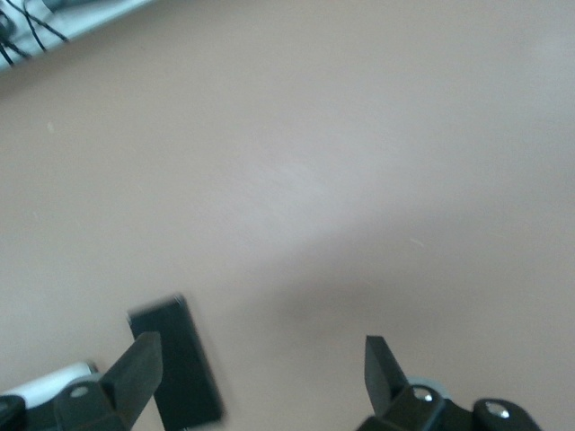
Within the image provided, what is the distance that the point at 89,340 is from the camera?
0.43m

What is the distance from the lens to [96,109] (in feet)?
1.41

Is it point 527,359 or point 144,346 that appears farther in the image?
point 527,359

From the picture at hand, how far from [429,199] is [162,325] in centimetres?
34.6

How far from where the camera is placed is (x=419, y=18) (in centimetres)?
39.6

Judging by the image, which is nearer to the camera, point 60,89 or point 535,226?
point 535,226

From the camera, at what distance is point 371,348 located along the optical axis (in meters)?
0.14

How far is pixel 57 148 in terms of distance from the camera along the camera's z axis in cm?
43.3

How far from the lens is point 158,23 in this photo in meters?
0.42

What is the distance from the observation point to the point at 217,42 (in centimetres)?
41.6

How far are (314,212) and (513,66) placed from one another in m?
0.28

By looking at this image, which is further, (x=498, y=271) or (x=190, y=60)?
(x=190, y=60)

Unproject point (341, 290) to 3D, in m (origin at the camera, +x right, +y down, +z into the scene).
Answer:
(0.060, 0.085, 0.401)

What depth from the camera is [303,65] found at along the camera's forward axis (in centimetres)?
40.7

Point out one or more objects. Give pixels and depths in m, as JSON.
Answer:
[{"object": "dark slab", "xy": [177, 361], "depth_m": 0.413}]

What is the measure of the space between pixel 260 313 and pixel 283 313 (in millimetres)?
27

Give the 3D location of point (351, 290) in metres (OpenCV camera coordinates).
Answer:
(0.071, 0.085, 0.400)

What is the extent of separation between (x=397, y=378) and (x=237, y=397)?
352 millimetres
